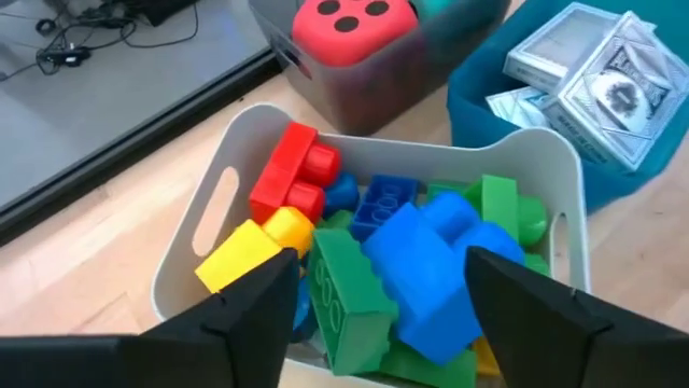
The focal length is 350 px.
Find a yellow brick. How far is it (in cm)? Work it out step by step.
Location: (248, 249)
Opposite edges: (209, 289), (264, 233)
Apparent span = √((264 - 209)² + (289 - 233)²) = 78 px
True span ≈ 4.0 cm
Distance = focal length · true span / apparent span = 350 · 4.0 / 78 = 17.9 cm
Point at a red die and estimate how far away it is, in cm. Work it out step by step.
Location: (342, 28)
Opposite edges: (293, 33), (406, 33)
Apparent span = 406 - 293 = 113 px
True span ≈ 8.2 cm
Distance = focal length · true span / apparent span = 350 · 8.2 / 113 = 25.4 cm
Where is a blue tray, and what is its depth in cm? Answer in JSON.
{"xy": [479, 80], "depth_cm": 26.2}
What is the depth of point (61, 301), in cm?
26.7
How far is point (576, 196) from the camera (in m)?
0.163
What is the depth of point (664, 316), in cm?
20.2
